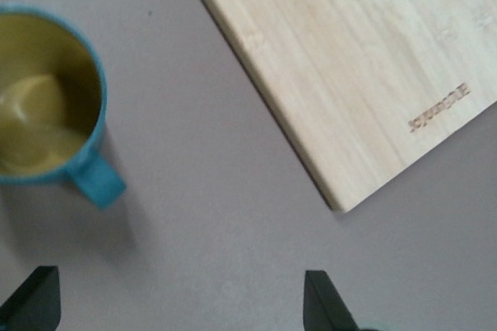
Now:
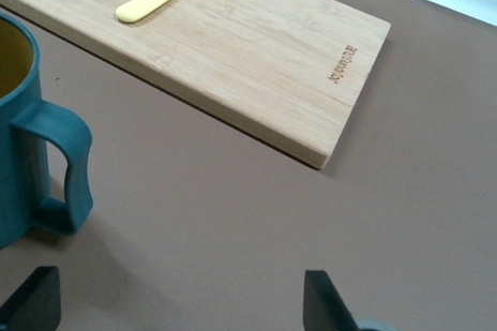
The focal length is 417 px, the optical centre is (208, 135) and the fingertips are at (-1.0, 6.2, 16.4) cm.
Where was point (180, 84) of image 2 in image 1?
[258, 75]
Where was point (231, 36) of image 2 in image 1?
[343, 27]
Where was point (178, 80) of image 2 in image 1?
[258, 71]
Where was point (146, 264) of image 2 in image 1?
[154, 245]
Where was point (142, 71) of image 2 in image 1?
[232, 39]
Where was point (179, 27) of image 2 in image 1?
out of view
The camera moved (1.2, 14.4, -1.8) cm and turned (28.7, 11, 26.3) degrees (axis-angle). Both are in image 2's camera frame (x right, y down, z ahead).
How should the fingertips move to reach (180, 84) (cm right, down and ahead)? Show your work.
In image 1: (258, 75)
Lens distortion: small
Corrected for the turn = (258, 75) rotated by (-28.7, -11, -26.3) degrees = (196, 286)
Parallax in y = 286 − 84 = 202 px
Pixels from centre = 286 − 135 = 151 px
Depth = (focal length × move down − pixels from centre × move ahead) / parallax = (417 × 14.4 − 151 × (-1.8)) / 202 = (6004.8 − (-271.8)) / 202 = 6276.6 / 202 = 31.1 cm
Right of the camera = (x − centre x) × depth / focal length = (180 − 208) × 31.1 / 417 = -2.1 cm
Down from the camera = (y − centre y) × depth / focal length = (84 − 135) × 31.1 / 417 = -3.8 cm
Offset = (right, down, depth) − fingertips = (-2.1, -3.8, 31.1) − (-1.0, 6.2, 16.4) = (-1.1, -10.0, 14.7) cm
Would the fingertips close on that exact spot? no
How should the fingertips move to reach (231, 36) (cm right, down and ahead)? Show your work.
In image 1: (343, 27)
Lens distortion: small
Corrected for the turn = (343, 27) rotated by (-28.7, -11, -26.3) degrees = (246, 205)
Parallax in y = 205 − 36 = 169 px
Pixels from centre = 205 − 135 = 70 px
Depth = (focal length × move down − pixels from centre × move ahead) / parallax = (417 × 14.4 − 70 × (-1.8)) / 169 = (6004.8 − (-126)) / 169 = 6130.8 / 169 = 36.3 cm
Right of the camera = (x − centre x) × depth / focal length = (231 − 208) × 36.3 / 417 = 2.0 cm
Down from the camera = (y − centre y) × depth / focal length = (36 − 135) × 36.3 / 417 = -8.6 cm
Offset = (right, down, depth) − fingertips = (2.0, -8.6, 36.3) − (-1.0, 6.2, 16.4) = (3.0, -14.8, 19.9) cm
Would the fingertips close on that exact spot? no
